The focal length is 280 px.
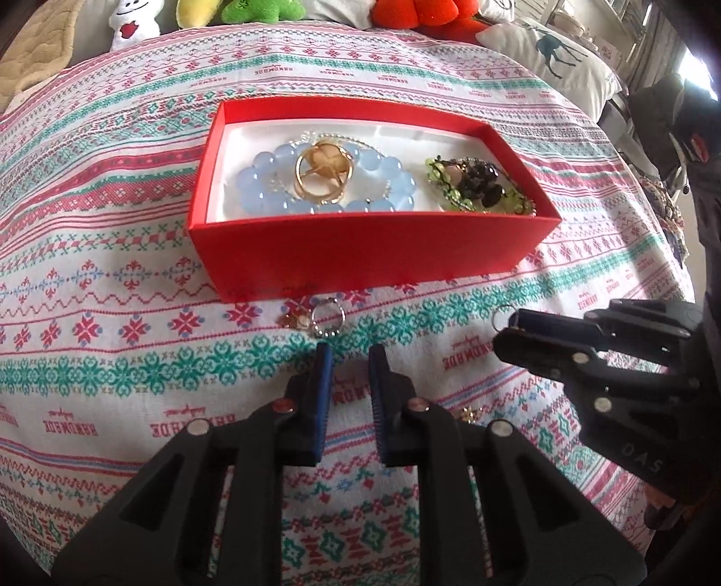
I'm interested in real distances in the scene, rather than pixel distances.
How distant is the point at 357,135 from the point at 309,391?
134 millimetres

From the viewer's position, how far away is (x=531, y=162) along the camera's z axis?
0.822 feet

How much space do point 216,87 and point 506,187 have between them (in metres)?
0.27

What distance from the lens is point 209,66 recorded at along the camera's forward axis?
211 millimetres

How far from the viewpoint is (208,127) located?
16.4cm

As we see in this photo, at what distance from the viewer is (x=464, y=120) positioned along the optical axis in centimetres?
15.2

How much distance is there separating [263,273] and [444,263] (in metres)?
0.09

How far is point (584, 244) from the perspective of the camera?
0.21m

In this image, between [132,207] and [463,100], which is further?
[463,100]

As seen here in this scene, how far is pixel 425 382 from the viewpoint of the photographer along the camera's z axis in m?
0.12

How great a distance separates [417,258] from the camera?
0.408ft

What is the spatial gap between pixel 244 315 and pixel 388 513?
0.365 ft

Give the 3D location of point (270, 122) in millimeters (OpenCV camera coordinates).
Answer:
(-43, -90, 131)

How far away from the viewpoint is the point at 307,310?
13.0 centimetres

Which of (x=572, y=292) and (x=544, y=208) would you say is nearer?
(x=544, y=208)

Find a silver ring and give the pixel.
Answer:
(328,319)

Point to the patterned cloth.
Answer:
(112, 351)

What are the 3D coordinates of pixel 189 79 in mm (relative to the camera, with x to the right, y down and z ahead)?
(-174, -225, 203)

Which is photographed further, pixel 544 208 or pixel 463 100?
pixel 463 100
